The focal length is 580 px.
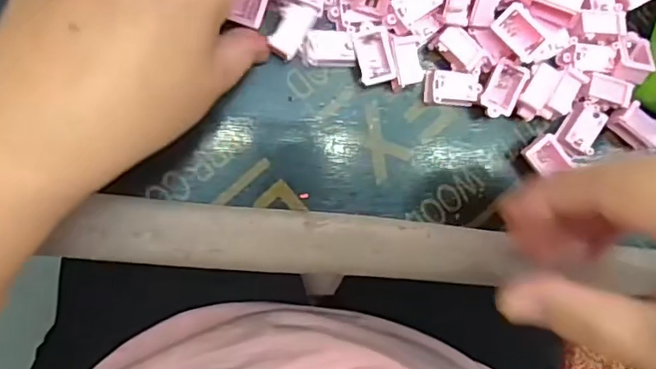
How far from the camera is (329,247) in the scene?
11.83 inches

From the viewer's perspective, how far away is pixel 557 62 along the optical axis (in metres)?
0.32

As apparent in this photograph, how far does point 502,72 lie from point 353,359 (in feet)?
0.61

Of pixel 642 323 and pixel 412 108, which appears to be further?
pixel 412 108

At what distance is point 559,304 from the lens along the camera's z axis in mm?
225

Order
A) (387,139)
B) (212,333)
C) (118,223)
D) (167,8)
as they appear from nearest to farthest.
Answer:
(167,8), (118,223), (387,139), (212,333)

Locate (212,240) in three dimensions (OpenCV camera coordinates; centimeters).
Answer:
(-5.8, 2.8, 29.3)

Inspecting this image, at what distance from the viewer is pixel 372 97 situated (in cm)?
31.2

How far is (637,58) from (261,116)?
0.682 feet

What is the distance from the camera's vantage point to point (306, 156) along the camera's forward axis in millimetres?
309

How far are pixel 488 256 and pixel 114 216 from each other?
0.19m

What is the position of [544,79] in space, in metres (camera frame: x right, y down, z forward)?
(0.115, -0.056, 0.309)

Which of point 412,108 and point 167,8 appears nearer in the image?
point 167,8

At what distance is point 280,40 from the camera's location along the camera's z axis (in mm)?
290

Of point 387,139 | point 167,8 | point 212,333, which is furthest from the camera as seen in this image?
point 212,333

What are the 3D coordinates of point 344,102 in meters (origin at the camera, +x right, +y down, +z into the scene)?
(0.009, -0.044, 0.312)

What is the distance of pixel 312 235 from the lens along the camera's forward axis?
0.979 ft

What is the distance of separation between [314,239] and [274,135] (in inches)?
2.29

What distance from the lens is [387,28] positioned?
11.68 inches

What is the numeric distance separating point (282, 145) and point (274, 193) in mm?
25

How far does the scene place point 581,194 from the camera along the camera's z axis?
22.4cm

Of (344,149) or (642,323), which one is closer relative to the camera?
(642,323)

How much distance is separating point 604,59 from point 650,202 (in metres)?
0.14
